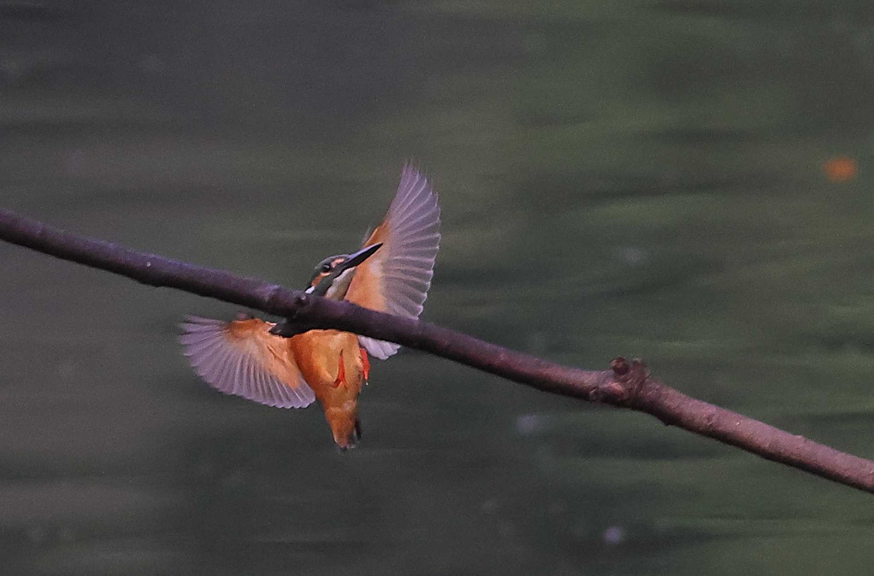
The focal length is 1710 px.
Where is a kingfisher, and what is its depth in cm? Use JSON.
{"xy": [329, 350], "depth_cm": 114.5}
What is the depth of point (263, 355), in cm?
124.1
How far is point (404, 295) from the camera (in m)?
1.195
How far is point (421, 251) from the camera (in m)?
1.191
